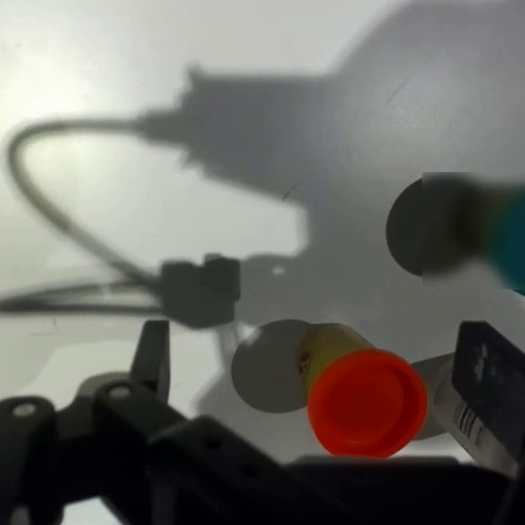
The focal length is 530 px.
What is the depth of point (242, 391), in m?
0.282
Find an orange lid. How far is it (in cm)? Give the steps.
Pixel: (368, 402)
Opposite edges: (309, 398), (426, 407)
Size in pixels = sqrt((426 - 309)**2 + (407 - 398)**2) = 117 px
Actual size ~ 5.1 cm
Distance from the camera = focal length * actual size / size in pixels = 530 * 5.1 / 117 = 23.1 cm
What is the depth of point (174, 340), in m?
0.270
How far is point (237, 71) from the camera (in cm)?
23.9
